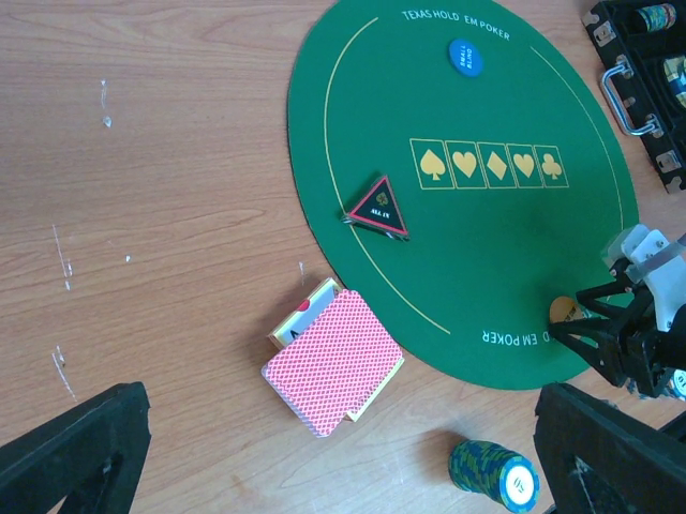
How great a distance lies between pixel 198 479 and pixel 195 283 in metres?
0.13

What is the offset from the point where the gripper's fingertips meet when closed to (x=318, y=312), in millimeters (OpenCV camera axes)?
(-16, 6, 223)

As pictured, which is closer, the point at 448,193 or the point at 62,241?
the point at 62,241

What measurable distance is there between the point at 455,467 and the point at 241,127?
0.34 meters

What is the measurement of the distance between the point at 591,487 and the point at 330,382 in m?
0.23

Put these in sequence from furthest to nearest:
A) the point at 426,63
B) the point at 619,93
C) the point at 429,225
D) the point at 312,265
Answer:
the point at 619,93, the point at 426,63, the point at 429,225, the point at 312,265

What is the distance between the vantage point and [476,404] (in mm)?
381

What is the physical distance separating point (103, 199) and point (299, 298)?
0.16 metres

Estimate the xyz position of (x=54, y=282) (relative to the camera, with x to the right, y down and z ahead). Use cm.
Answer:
(-18.6, 1.5, 27.2)

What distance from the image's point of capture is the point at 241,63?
1.211 ft

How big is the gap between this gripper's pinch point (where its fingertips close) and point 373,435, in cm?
26.3

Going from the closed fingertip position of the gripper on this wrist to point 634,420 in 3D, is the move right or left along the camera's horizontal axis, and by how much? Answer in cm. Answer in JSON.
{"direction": "right", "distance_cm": 5.0}

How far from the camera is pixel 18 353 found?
10.04 inches

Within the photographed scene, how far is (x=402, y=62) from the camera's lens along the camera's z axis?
0.45 metres

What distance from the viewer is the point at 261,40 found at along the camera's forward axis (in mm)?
383

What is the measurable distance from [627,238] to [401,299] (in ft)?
0.64

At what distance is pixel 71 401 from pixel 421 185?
0.34 metres

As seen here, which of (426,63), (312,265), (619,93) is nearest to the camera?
(312,265)

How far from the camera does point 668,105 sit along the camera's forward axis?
0.64 metres

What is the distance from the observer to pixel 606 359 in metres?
0.37

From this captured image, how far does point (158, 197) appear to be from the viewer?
0.31 m

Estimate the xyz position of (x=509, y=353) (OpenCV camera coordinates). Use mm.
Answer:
(167, 92, 408)

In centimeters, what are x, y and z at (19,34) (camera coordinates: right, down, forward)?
(-23.1, -16.3, 30.1)

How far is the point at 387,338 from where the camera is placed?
0.32 metres

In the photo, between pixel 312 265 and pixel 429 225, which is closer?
pixel 312 265

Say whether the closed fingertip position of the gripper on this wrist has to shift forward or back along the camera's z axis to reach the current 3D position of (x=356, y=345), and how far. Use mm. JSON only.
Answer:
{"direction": "forward", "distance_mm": 216}

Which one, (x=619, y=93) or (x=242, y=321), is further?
(x=619, y=93)
